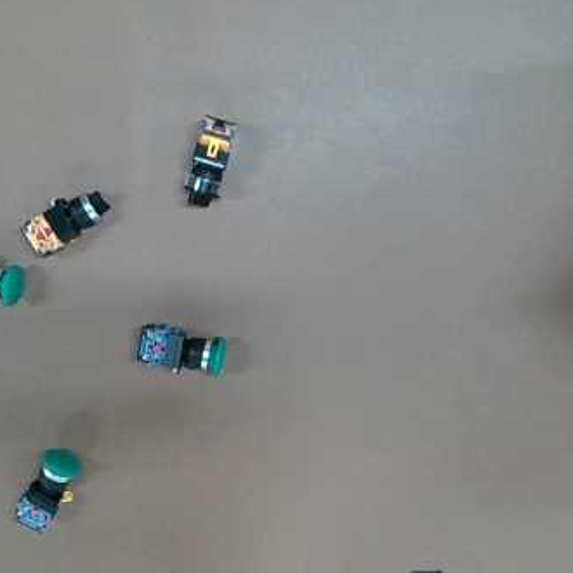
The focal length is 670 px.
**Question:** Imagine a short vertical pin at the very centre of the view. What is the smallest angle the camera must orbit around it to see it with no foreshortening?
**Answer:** 82 deg.

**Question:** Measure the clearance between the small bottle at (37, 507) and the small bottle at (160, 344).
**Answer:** 120 mm.

